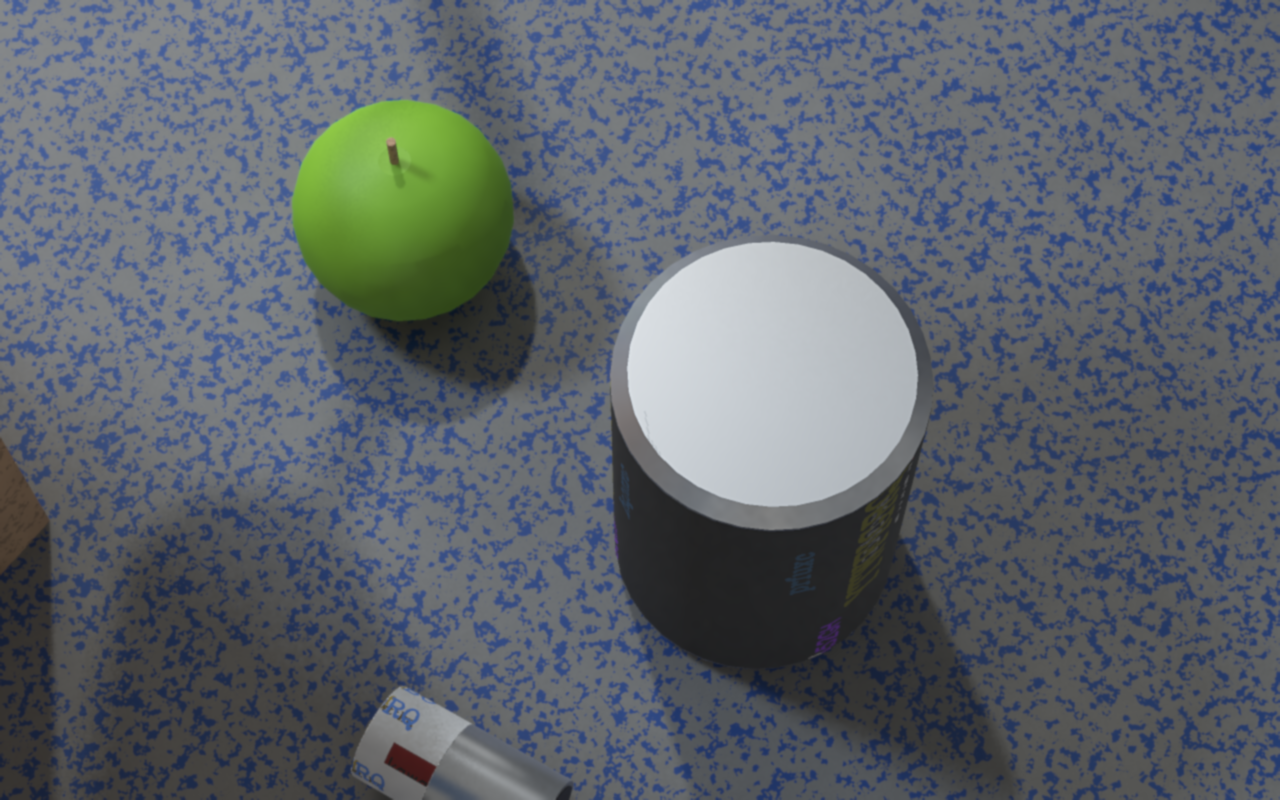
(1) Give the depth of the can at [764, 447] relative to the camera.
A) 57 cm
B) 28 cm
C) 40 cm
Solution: A)
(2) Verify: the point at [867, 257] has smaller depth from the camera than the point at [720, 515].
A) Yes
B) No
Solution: B)
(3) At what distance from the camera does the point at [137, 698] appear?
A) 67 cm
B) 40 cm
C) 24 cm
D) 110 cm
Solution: A)
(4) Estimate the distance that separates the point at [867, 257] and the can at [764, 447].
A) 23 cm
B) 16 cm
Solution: B)
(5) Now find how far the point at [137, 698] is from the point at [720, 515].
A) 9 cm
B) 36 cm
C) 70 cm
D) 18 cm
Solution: D)
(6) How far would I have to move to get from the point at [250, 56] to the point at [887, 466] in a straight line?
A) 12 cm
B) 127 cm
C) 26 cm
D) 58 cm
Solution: C)
